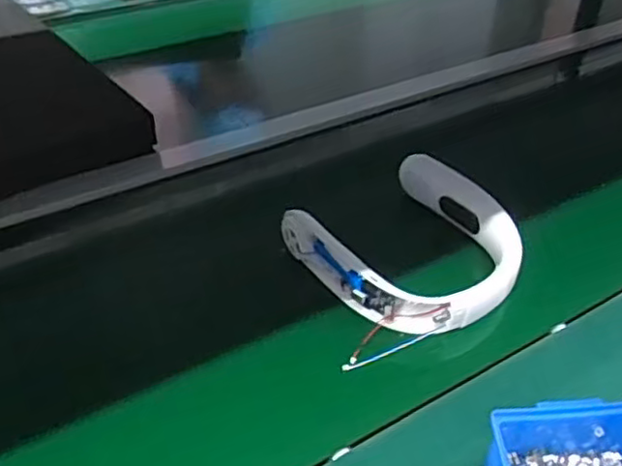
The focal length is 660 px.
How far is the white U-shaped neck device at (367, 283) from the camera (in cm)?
64.1
